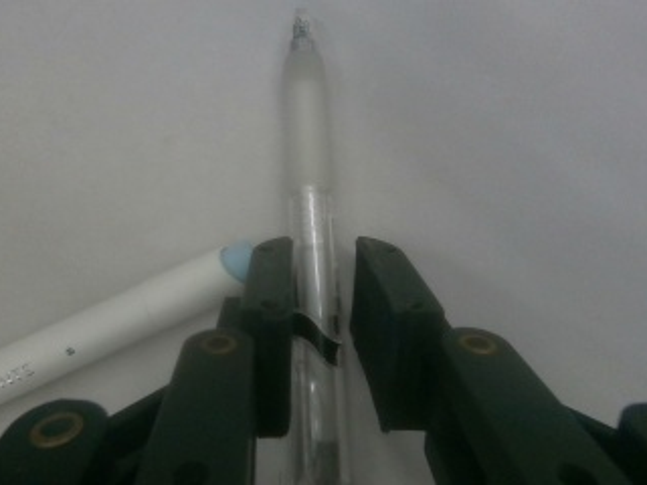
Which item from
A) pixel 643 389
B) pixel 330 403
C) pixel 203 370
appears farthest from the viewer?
pixel 643 389

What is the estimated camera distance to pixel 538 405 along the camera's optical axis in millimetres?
57

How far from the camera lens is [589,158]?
12.3 centimetres

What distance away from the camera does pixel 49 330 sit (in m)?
0.103

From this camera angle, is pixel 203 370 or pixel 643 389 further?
pixel 643 389

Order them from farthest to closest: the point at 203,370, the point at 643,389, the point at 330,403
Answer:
the point at 643,389 > the point at 330,403 > the point at 203,370

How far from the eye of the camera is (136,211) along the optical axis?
119mm

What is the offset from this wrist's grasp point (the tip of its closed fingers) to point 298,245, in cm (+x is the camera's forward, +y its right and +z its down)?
(-1.8, -0.4, -0.6)

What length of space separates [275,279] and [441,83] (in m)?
0.082

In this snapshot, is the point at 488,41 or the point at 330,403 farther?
the point at 488,41

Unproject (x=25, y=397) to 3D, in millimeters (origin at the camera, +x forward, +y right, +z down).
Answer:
(107, -78, 40)

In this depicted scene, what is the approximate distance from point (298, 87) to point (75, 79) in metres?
0.068

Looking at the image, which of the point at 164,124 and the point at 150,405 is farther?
the point at 164,124

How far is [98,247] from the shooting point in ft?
0.383

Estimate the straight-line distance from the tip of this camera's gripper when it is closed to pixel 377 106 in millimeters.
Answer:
50

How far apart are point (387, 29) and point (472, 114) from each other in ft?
0.117

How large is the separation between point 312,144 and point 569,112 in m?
0.071

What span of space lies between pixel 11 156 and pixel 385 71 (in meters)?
0.113

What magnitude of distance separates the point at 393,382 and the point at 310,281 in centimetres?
2.8

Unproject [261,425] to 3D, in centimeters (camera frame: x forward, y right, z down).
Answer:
(7.3, -1.0, 3.1)

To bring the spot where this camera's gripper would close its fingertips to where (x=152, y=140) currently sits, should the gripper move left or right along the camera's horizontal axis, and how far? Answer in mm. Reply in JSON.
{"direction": "left", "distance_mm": 48}

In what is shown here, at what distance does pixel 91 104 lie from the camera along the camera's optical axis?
0.126 m

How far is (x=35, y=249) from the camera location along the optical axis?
0.117 meters

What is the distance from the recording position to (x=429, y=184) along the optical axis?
12.1 centimetres

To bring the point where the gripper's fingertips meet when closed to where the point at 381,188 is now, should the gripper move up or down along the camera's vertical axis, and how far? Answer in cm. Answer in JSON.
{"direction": "up", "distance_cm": 2.1}

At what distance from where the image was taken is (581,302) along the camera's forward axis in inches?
4.53

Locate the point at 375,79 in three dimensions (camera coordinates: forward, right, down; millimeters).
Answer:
(128, 14, -47)
